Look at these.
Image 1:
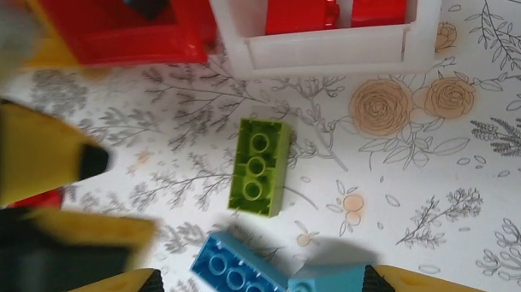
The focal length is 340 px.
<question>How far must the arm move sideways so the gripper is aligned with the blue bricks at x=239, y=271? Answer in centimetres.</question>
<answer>Left: 1.3 cm.</answer>
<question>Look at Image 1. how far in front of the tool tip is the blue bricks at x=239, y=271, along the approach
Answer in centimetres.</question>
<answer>9.9 cm.</answer>
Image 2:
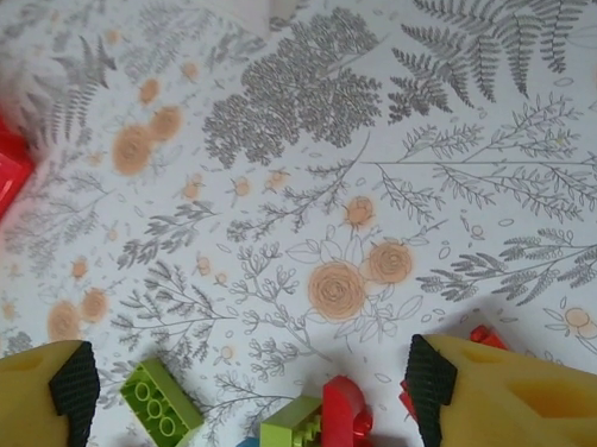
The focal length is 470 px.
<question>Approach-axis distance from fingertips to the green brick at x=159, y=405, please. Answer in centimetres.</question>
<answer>17.0 cm.</answer>
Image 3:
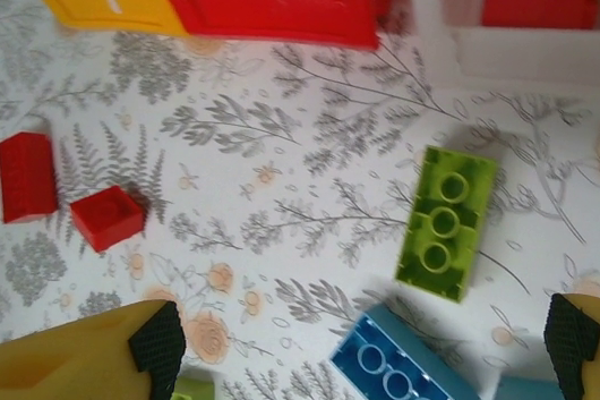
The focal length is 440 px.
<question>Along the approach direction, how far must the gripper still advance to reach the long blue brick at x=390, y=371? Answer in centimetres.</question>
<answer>6.9 cm.</answer>
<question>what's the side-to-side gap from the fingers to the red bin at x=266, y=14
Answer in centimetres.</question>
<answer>Left: 4.6 cm.</answer>
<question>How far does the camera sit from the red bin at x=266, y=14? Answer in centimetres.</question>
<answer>22.2 cm.</answer>
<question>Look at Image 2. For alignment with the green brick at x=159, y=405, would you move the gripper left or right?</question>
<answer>Left.</answer>
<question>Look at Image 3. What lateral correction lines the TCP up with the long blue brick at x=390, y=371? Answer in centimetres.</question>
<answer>Right: 1.4 cm.</answer>
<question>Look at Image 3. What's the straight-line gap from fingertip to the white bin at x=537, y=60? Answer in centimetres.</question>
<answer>12.3 cm.</answer>
